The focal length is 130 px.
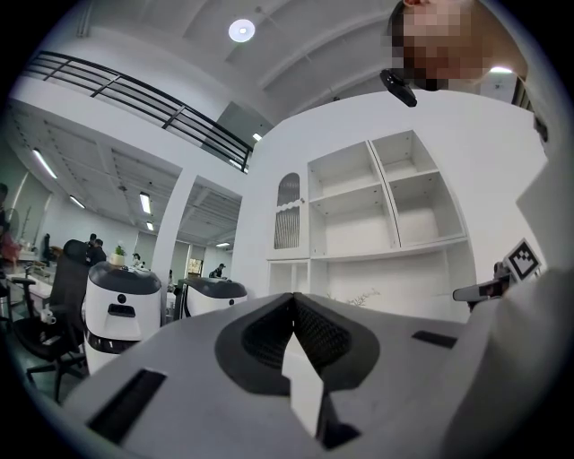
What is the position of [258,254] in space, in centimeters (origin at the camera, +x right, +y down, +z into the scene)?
(-31.0, 27.0, 138.2)

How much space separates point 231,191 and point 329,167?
1.57m

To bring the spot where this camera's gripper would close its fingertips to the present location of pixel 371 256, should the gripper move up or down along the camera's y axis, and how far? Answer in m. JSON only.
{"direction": "down", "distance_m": 0.079}

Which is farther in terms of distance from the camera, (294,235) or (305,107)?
(305,107)

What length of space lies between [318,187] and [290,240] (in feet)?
1.46

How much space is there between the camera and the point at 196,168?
1.52 metres

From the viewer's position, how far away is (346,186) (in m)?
0.88

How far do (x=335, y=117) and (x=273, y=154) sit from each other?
94.2 centimetres

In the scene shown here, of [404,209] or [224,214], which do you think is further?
[224,214]

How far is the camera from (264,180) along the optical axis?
171.2 centimetres

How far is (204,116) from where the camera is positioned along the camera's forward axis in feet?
5.71

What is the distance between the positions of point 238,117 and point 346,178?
3.50 meters

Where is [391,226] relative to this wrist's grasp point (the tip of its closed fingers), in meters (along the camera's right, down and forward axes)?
(0.436, -0.062, 0.391)

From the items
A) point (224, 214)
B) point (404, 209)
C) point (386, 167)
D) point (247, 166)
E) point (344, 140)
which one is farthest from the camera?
point (224, 214)

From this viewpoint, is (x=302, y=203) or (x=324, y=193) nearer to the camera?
(x=302, y=203)

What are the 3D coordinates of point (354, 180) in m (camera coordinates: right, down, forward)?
(0.459, -0.332, 0.854)

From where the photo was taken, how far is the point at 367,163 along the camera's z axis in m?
0.78

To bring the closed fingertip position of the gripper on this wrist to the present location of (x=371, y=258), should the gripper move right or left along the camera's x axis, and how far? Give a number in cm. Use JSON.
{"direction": "right", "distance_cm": 42.1}

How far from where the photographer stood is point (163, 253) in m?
1.12

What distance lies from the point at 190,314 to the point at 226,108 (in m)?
3.99

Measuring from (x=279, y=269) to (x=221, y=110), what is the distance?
12.184ft

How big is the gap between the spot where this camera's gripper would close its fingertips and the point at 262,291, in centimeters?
124.9

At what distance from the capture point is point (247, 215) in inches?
68.91

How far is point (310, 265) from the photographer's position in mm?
634

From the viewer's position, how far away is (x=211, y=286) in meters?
0.94

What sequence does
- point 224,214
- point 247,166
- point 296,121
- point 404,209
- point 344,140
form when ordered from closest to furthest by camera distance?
point 404,209 → point 344,140 → point 296,121 → point 247,166 → point 224,214

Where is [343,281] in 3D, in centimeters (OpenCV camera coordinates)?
(34.3, 33.1, 78.4)
